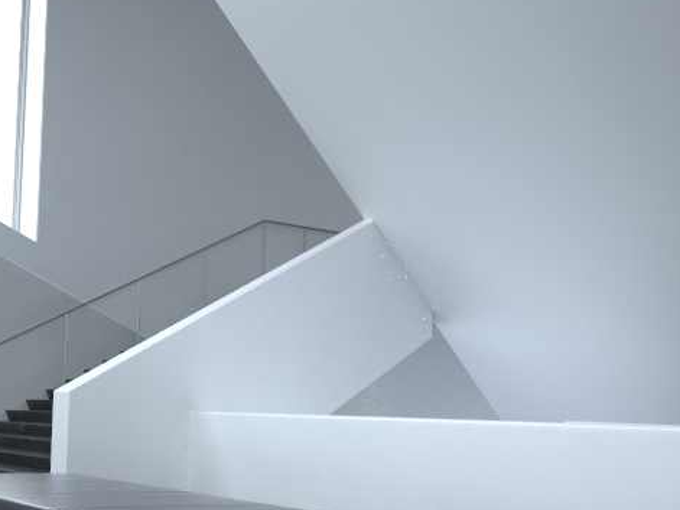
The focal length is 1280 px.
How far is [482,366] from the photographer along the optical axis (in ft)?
63.2

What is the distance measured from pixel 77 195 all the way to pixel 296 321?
21.7 ft

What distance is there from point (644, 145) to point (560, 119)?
91cm

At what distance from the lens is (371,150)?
15.6m

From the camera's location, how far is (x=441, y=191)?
1508 centimetres

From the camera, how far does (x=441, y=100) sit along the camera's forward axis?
13.2m

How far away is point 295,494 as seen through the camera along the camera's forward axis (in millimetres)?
12035

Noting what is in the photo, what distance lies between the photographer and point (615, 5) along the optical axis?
32.4 feet

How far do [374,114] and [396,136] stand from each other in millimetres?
352

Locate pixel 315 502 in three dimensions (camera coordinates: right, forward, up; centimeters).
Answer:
(-23, 1172, -225)

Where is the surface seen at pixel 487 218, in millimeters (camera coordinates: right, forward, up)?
(1663, 14784, 413)

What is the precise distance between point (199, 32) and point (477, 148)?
1105 cm

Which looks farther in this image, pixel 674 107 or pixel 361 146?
pixel 361 146

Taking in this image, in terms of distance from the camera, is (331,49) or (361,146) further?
(361,146)

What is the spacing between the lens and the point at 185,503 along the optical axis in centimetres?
761

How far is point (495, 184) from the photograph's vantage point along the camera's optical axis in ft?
45.5

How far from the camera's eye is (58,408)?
12.6 m

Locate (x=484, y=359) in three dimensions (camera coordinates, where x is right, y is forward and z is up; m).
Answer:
(2.09, 18.95, -1.51)

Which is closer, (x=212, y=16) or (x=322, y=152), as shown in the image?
(x=322, y=152)

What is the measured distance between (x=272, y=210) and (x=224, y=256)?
1.59 metres

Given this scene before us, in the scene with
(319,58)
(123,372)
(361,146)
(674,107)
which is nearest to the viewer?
(674,107)

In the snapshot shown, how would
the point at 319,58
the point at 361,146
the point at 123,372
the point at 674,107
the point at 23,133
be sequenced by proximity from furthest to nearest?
1. the point at 23,133
2. the point at 361,146
3. the point at 319,58
4. the point at 123,372
5. the point at 674,107

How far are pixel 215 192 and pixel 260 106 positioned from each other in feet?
7.01
